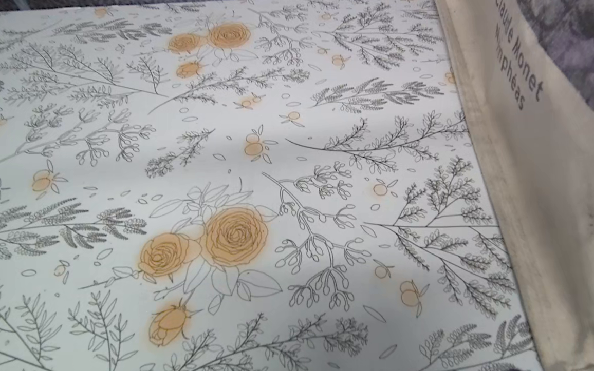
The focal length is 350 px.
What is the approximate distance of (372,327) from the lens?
0.574ft

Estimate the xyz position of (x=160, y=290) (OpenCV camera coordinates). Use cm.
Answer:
(-7.3, 5.4, 19.4)

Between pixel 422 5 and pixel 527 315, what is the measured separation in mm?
300

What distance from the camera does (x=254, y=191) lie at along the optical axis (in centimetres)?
22.9

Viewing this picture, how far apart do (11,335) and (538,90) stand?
12.27 inches

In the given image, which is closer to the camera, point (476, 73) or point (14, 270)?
point (14, 270)

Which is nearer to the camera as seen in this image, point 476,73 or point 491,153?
point 491,153

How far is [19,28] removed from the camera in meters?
0.35

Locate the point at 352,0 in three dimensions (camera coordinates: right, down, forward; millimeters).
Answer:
(61, -182, 366)

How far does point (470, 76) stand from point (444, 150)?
0.08 m

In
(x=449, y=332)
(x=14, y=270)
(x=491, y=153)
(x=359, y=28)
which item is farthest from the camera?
(x=359, y=28)

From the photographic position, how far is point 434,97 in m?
0.27

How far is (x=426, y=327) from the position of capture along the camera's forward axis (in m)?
0.17

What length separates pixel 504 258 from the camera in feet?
0.63

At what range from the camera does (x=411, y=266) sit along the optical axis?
0.19m

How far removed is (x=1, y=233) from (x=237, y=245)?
0.466 feet

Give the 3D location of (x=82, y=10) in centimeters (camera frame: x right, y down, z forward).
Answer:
(-21.4, -16.5, 37.1)

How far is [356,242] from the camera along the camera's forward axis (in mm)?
203

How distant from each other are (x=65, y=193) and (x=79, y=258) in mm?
51

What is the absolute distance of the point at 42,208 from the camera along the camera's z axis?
23.1 centimetres

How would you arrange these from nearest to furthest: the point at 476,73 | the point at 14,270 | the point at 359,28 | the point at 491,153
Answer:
the point at 14,270, the point at 491,153, the point at 476,73, the point at 359,28

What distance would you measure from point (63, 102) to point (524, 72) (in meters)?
0.34

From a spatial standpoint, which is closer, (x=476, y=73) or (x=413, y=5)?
(x=476, y=73)
